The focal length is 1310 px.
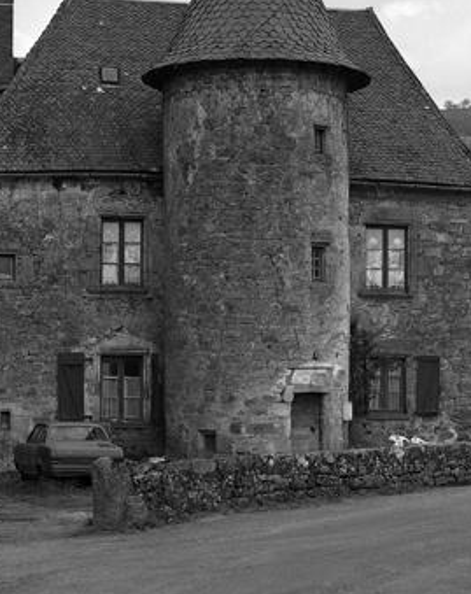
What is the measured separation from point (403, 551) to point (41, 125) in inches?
663

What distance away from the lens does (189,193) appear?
2748 centimetres

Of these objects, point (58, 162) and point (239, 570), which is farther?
point (58, 162)

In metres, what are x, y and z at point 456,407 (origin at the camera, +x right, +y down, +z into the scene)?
(5.23, 2.62, 30.83)

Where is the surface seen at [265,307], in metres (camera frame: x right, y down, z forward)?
(0.61, 0.22, 26.76)

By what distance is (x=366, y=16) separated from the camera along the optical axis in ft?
115

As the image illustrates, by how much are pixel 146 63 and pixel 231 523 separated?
15.4 metres

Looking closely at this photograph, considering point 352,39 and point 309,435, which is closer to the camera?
point 309,435

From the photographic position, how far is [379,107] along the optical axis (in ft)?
105

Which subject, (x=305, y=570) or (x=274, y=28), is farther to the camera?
(x=274, y=28)

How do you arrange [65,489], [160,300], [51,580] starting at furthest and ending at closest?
[160,300], [65,489], [51,580]

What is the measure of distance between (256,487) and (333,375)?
6.92 meters

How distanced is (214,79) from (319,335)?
225 inches

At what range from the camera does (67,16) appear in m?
32.3

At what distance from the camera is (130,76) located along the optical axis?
31.3m

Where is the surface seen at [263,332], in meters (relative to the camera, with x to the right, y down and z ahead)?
(0.57, 0.72, 26.70)

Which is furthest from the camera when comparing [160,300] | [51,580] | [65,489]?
[160,300]

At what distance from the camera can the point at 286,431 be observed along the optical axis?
87.8ft

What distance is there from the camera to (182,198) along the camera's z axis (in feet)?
90.8

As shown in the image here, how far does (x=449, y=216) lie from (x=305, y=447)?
713 centimetres

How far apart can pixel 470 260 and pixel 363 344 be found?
11.3ft

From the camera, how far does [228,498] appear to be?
20.5 metres

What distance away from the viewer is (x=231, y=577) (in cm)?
1442
